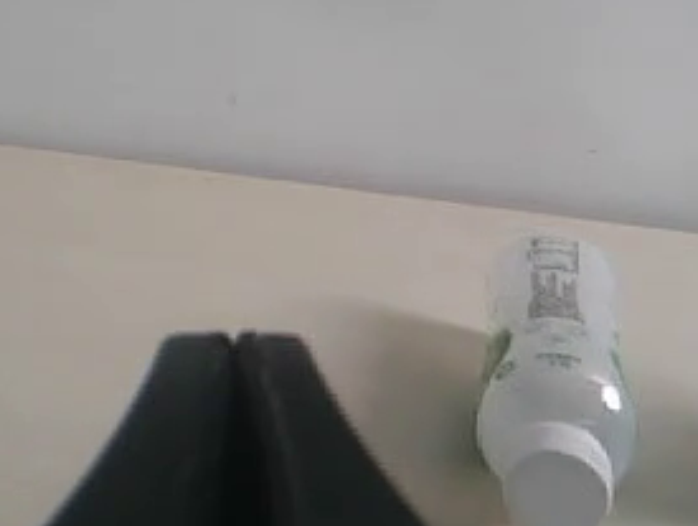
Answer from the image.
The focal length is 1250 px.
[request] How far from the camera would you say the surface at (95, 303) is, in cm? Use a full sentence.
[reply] The z-distance from the camera to the surface at (95, 303) is 57.4 centimetres.
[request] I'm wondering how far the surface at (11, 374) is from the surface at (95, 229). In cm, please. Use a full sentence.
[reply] The direct distance between the surface at (95, 229) and the surface at (11, 374) works out to 13.8 centimetres.
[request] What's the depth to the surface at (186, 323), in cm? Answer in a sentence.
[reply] The camera's distance to the surface at (186, 323) comes out to 58.0 centimetres.
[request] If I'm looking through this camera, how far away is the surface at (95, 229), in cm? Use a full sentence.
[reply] The range from the camera to the surface at (95, 229) is 63.3 centimetres.
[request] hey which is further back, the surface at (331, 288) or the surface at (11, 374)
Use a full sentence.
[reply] Of the pair the surface at (331, 288) and the surface at (11, 374), the one farther out is the surface at (331, 288).
